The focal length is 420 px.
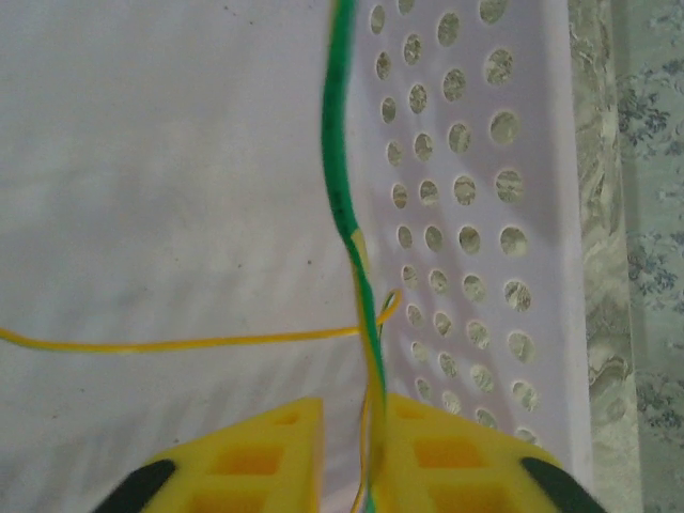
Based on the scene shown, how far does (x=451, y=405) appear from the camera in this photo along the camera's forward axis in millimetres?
146

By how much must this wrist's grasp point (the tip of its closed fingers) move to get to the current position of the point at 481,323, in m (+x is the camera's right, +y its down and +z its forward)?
(0.041, -0.015, 0.033)

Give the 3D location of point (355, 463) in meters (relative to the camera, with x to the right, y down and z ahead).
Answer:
(0.005, 0.085, 0.172)

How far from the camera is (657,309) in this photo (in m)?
0.317

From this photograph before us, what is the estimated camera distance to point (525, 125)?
0.100m

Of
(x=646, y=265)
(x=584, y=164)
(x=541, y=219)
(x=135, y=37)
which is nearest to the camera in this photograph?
(x=541, y=219)

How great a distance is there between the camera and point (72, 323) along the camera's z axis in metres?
0.121

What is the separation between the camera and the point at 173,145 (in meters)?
0.130

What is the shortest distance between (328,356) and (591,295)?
169mm

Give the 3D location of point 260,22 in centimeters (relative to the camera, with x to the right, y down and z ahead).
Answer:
(-2.8, -7.8, 13.8)

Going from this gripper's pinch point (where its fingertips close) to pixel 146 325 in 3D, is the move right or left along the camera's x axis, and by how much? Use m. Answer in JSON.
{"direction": "left", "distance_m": 0.063}

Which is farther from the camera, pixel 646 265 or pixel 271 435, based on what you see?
pixel 646 265

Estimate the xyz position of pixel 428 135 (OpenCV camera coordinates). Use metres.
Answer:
(0.026, -0.038, 0.130)

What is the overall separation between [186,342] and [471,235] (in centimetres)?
9.6

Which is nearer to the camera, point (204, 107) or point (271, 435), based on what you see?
point (271, 435)

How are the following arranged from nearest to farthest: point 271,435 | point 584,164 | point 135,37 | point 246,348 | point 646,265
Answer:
point 271,435
point 135,37
point 246,348
point 584,164
point 646,265

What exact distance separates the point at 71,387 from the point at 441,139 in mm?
133

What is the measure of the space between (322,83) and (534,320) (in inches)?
4.19

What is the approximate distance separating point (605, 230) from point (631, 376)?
100 millimetres

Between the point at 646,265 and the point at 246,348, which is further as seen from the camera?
the point at 646,265

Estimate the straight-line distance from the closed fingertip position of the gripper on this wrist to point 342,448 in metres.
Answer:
0.086

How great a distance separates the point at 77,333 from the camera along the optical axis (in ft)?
0.400

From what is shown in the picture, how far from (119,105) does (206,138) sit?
0.085 ft

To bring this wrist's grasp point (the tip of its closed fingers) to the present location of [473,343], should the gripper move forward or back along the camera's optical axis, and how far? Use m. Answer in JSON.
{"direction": "forward", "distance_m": 0.038}

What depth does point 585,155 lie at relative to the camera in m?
0.227

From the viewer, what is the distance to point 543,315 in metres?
0.107

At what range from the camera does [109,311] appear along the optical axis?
0.125 m
